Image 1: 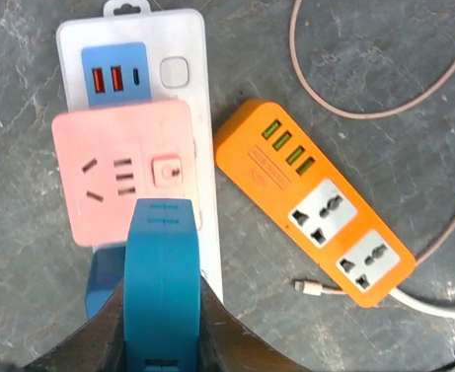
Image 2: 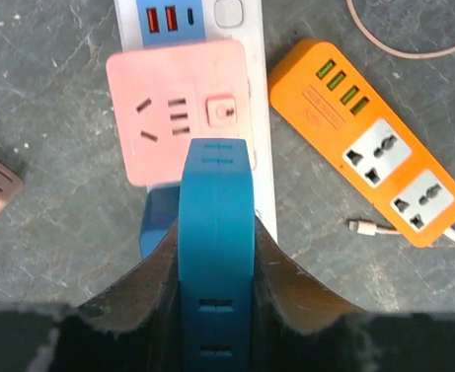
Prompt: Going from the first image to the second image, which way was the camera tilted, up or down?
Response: down

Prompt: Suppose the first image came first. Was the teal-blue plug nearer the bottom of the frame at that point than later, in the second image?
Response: yes

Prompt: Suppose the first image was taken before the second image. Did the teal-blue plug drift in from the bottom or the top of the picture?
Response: the bottom

